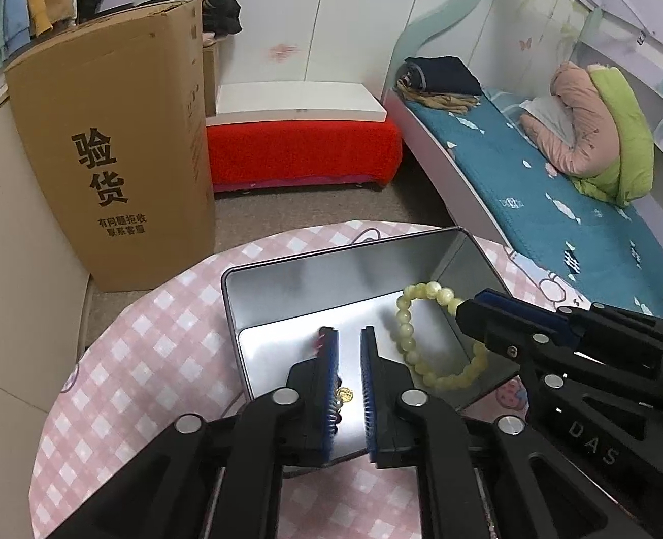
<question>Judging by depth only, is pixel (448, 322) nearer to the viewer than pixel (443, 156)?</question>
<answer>yes</answer>
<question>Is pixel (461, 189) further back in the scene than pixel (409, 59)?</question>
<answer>no</answer>
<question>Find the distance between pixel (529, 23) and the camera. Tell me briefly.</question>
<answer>Maybe 0.997 meters.</answer>
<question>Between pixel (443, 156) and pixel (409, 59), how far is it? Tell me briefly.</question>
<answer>Just about 0.535 meters.</answer>
